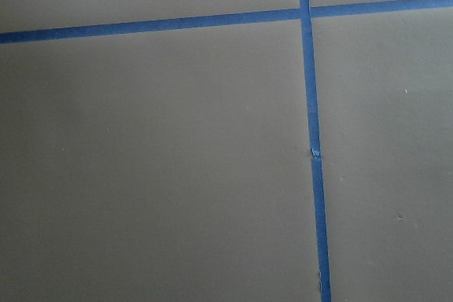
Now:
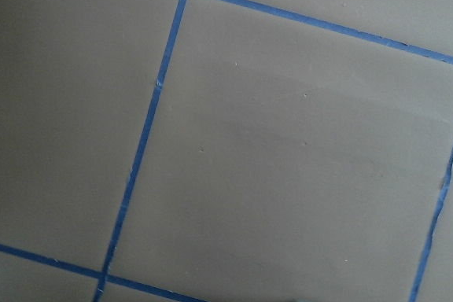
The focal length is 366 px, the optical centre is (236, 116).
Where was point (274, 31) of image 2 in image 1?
[442, 29]
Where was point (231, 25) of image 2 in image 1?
[383, 42]
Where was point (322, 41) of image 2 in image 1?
out of view
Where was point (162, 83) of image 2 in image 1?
[319, 150]
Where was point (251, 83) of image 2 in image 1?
[434, 109]
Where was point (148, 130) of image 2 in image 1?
[322, 216]
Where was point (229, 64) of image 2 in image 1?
[397, 94]
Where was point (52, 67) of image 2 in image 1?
[170, 180]
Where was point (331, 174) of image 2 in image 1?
out of view
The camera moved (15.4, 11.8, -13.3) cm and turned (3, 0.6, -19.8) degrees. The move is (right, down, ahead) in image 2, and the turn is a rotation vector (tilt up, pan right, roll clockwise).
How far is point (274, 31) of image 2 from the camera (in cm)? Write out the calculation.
Match in image 1: (442, 29)
Lens distortion: small
With the camera's turn undone = (442, 29) rotated by (-3, -0.6, 19.8) degrees = (450, 122)
Shift in x = 450 - 274 = 176 px
Pixels from centre = 450 - 236 = 214 px
Depth = (focal length * move right - pixels from centre * move ahead) / shift = (366 * 15.4 - 214 * (-13.3)) / 176 = (5636.4 - (-2846.2)) / 176 = 8482.6 / 176 = 48.2 cm
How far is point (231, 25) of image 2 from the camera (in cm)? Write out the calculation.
Match in image 1: (383, 42)
Lens distortion: small
With the camera's turn undone = (383, 42) rotated by (-3, -0.6, 19.8) degrees = (391, 114)
Shift in x = 391 - 231 = 160 px
Pixels from centre = 391 - 236 = 155 px
Depth = (focal length * move right - pixels from centre * move ahead) / shift = (366 * 15.4 - 155 * (-13.3)) / 160 = (5636.4 - (-2061.5)) / 160 = 7697.9 / 160 = 48.1 cm
